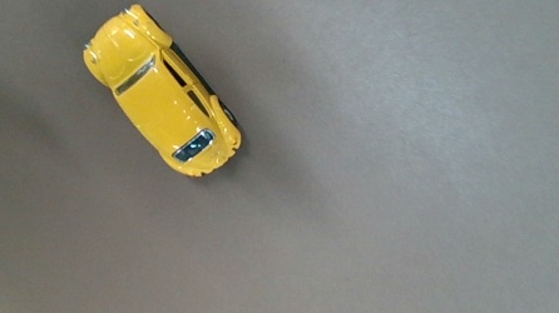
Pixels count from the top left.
What's the actual width across the yellow beetle car, in centimeters? Tell me briefly. Answer: Measured across, the yellow beetle car comes to 4.4cm.
How long is the yellow beetle car from one end to the other, in centimeters? Tell me briefly. Answer: A ruler laid along the yellow beetle car would read about 9.4cm.
